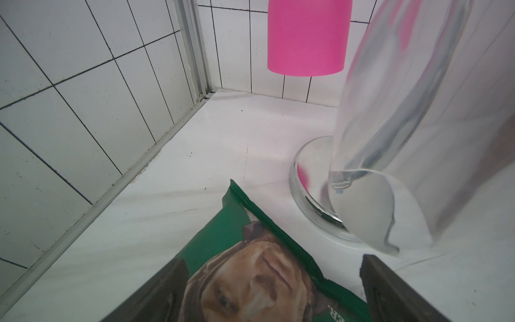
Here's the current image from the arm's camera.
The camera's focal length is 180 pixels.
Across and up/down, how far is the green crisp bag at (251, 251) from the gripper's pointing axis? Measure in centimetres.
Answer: left 1.0 / down 2.6
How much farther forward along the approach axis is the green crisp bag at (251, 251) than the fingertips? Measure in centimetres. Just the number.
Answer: 2.7
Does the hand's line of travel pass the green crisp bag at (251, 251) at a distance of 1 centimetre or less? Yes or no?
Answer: No
